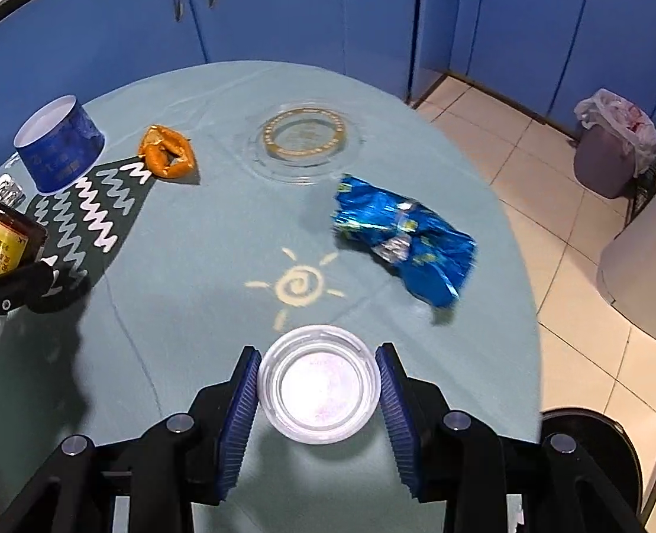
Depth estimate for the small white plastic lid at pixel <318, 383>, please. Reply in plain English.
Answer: The distance between the camera and the small white plastic lid at pixel <318, 383> comes out to 11.9 cm.
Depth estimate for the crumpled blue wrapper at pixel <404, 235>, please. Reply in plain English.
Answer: The distance between the camera and the crumpled blue wrapper at pixel <404, 235> comes out to 17.4 cm.
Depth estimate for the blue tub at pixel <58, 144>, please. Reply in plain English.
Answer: The distance between the camera and the blue tub at pixel <58, 144> comes out to 21.9 cm.
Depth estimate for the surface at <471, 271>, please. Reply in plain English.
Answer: The distance between the camera and the surface at <471, 271> comes out to 18.4 cm.
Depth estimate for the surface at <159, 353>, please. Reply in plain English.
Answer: The distance between the camera and the surface at <159, 353> comes out to 16.8 cm.
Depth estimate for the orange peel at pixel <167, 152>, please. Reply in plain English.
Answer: The distance between the camera and the orange peel at pixel <167, 152> comes out to 24.8 cm.
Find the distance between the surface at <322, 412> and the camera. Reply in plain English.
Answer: The surface at <322, 412> sits 11.4 cm from the camera.
